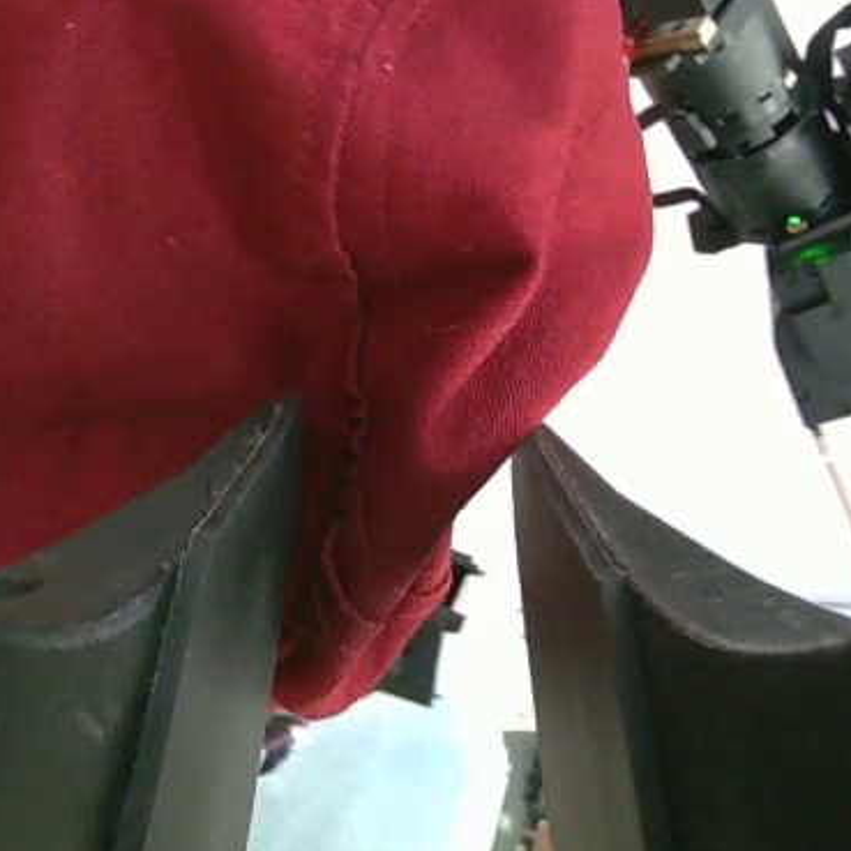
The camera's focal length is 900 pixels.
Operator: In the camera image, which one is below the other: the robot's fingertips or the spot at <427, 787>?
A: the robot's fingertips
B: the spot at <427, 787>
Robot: B
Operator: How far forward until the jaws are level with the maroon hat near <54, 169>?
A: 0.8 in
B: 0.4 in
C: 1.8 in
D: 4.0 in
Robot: A
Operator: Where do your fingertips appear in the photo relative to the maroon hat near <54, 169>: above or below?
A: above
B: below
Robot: B
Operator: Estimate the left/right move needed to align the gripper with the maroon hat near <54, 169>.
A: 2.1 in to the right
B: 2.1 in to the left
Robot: B
